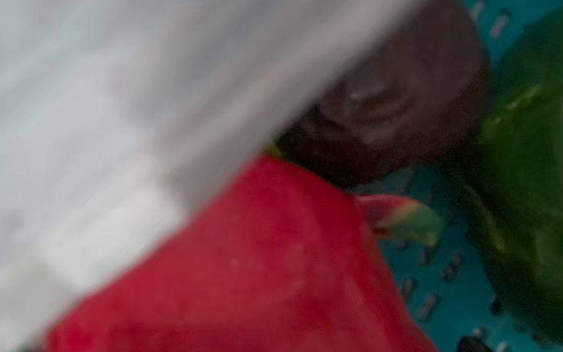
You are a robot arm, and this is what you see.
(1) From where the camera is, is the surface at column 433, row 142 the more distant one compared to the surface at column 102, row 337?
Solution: yes
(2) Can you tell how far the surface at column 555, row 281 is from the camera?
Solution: roughly 9.0cm
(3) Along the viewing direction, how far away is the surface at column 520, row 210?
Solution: roughly 9.1cm
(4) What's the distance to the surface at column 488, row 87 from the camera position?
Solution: roughly 9.2cm
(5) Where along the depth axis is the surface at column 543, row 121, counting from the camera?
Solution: roughly 8.8cm
